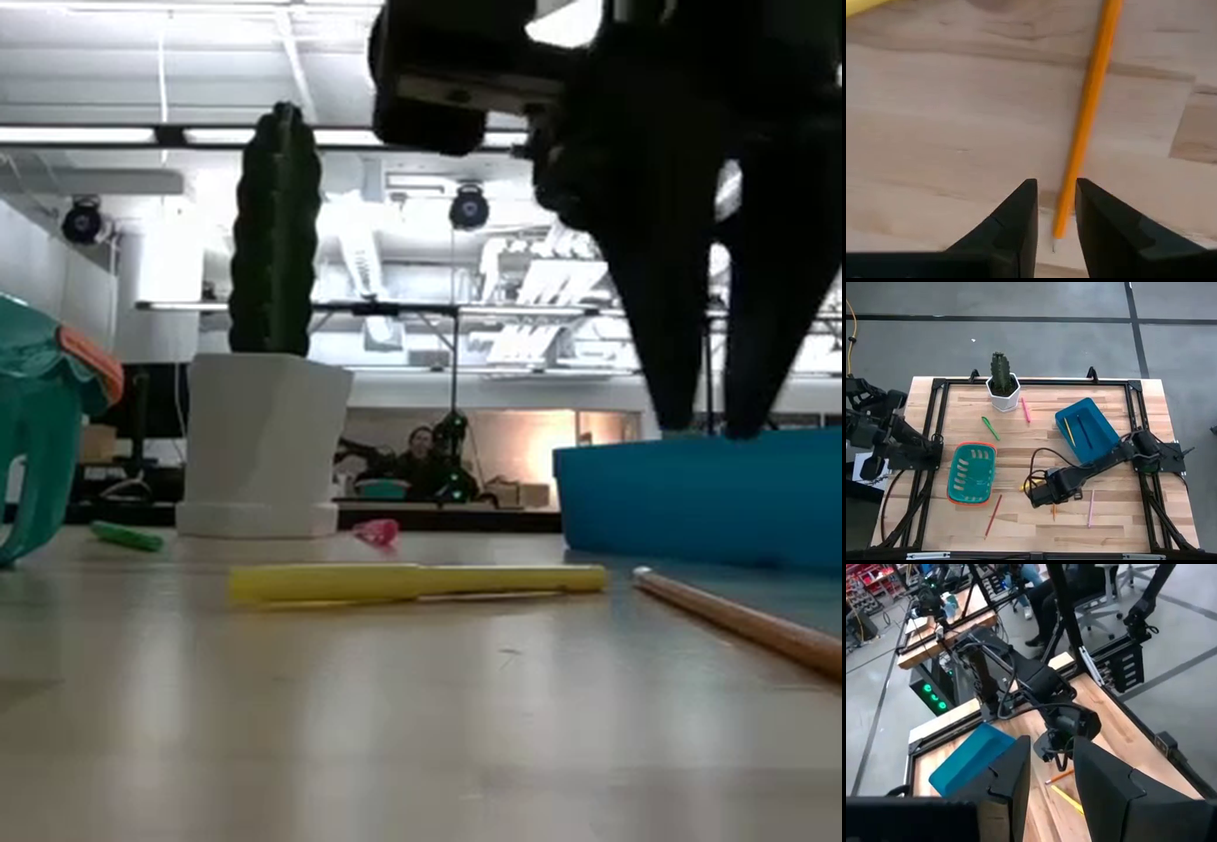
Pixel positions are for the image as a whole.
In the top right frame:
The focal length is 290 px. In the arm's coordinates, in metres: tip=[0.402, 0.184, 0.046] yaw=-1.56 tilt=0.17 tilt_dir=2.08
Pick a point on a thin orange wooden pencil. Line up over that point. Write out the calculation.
Thin orange wooden pencil: at (1088, 95)
Spot straight below the gripper: (1066, 135)
Offset right in the picture ≈ 0.009 m
Offset up in the picture ≈ 0.023 m
Picture right, in the arm's axes = (cos(yaw), sin(yaw)) = (cos(-1.56), sin(-1.56)) = (0.011, -1.000)
Picture up, in the arm's axes = (-sin(yaw), cos(yaw)) = (1.000, 0.011)
Move = offset right × picture right + offset up × picture up = 0.009 × (0.011, -1.000) + 0.023 × (1.000, 0.011) = (0.023, -0.009) m
Goal = tip + move = (0.402, 0.184) + (0.023, -0.009) = (0.425, 0.175) m
Length of the move = √(0.023² + (-0.009)²) = 0.025 m
Lined up already (within 0.02 m)? 0.025 ≥ 0.02, so no
